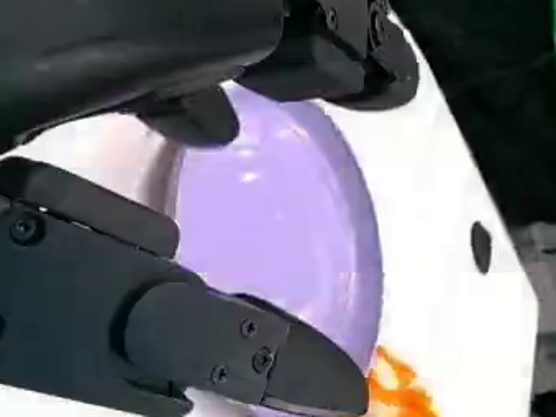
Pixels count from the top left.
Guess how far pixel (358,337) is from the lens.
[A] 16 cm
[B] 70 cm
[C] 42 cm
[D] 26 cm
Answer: [C]
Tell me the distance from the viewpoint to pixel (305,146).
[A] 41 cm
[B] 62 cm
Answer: [A]
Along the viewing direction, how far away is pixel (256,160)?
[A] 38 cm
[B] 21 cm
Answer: [A]
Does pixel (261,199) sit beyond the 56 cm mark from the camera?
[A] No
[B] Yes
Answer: [A]
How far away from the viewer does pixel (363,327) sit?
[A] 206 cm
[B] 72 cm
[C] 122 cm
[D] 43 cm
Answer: [D]
